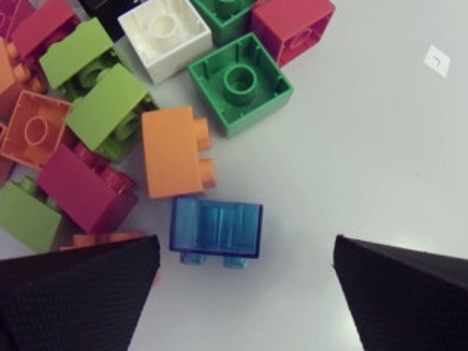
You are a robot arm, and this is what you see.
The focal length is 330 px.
What's the physical length of the translucent blue brick? In millimetres, please.
31 mm end to end.
Give me the width of the translucent blue brick, please. In millimetres, please.
Probably around 18 mm.
